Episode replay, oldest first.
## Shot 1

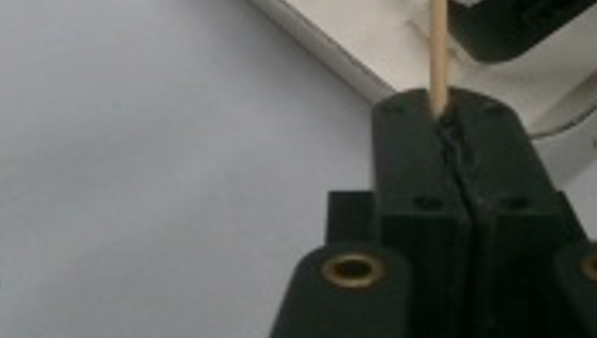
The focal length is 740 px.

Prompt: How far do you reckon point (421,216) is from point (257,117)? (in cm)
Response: roughly 11.1 cm

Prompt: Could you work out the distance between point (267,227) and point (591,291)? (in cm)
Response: Estimated: 10.6 cm.

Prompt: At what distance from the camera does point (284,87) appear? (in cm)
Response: Estimated at 18.9 cm.

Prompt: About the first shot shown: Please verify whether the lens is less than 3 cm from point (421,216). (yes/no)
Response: no

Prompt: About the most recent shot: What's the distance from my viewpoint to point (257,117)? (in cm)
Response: It's roughly 18.3 cm from the lens.

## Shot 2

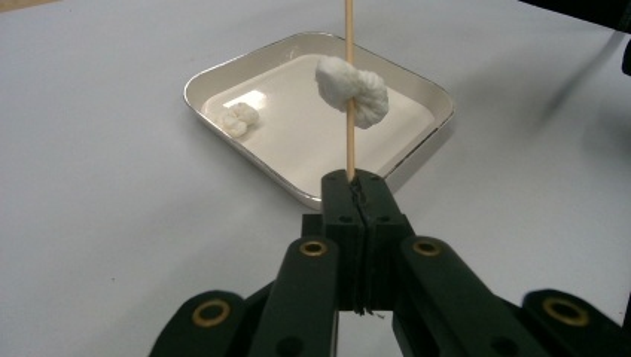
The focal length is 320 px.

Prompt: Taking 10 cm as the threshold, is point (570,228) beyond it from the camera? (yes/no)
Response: yes

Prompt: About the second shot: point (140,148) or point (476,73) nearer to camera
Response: Point (140,148), I think.

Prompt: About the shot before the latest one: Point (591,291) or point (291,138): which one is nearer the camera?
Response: That's point (591,291).

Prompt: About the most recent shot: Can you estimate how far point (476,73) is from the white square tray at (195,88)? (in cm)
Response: Approximately 24.8 cm.

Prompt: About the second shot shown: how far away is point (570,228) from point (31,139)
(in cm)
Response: Roughly 32.8 cm.

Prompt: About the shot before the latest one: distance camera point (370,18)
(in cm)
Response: Looks like 20.3 cm.

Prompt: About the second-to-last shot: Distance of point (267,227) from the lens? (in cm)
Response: I'd estimate 16.5 cm.

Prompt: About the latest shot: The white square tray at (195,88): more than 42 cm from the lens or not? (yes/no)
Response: no

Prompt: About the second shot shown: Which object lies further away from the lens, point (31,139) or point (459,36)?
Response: Point (459,36), it's more distant.

